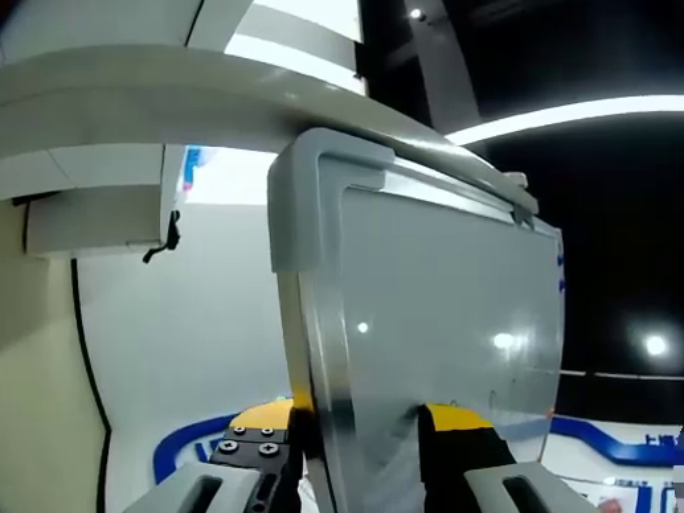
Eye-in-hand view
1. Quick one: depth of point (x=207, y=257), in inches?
About 49.8 in
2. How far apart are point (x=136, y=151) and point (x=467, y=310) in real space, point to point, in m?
About 0.411 m
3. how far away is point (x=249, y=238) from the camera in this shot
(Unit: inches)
About 55.9 in
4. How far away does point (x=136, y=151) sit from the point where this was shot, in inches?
About 11.1 in
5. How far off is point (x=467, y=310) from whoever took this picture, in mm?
About 138 mm
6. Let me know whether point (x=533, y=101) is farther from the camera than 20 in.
Yep
